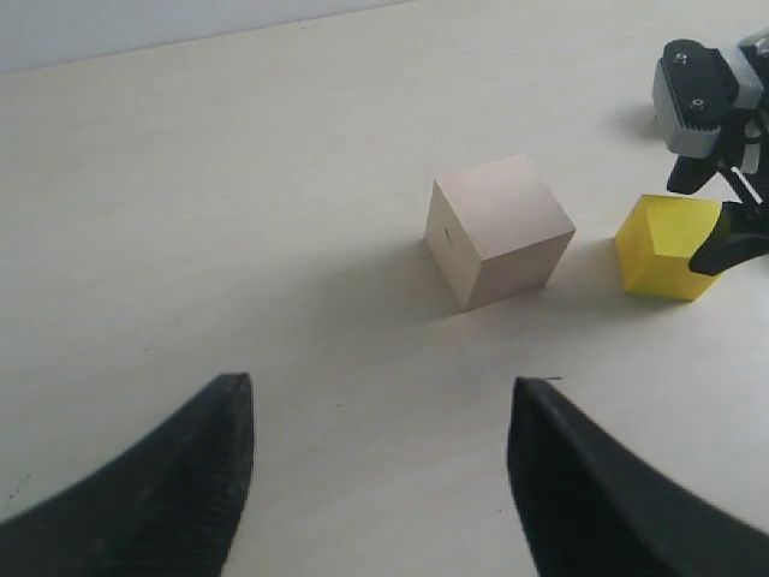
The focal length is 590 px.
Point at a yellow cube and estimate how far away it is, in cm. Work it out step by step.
Pixel: (666, 228)
Opposite edges: (663, 295), (670, 197)
Size in pixels = sqrt((670 - 663)**2 + (295 - 197)**2) = 98 px
Actual size ~ 8.0 cm
Distance = focal length * actual size / size in pixels = 590 * 8.0 / 98 = 48.2 cm
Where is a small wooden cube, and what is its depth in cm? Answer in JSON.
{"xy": [498, 235], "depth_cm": 42.4}
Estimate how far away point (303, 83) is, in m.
0.617
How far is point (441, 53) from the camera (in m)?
0.655
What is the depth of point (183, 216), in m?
0.514
